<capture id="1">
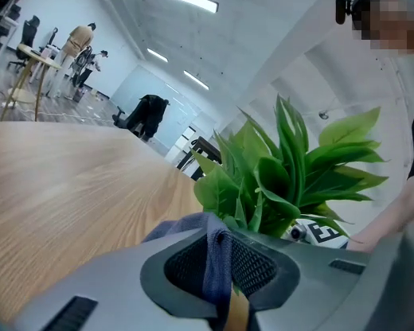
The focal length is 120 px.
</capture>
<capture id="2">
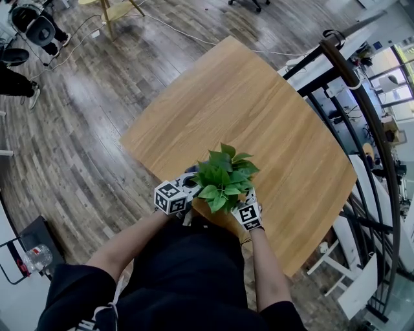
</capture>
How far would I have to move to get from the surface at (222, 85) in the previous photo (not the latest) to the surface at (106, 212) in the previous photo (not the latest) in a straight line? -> Roughly 528 cm in a straight line.
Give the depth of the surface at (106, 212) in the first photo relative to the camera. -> Its depth is about 17 cm.
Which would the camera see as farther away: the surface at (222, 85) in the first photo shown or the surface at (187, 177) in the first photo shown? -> The surface at (222, 85) in the first photo shown is the more distant one.
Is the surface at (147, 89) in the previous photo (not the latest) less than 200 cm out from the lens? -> No
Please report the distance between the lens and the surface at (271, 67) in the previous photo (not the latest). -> Estimated at 100 cm.
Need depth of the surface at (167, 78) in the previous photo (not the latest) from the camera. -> The camera is 454 cm from the surface at (167, 78) in the previous photo (not the latest).
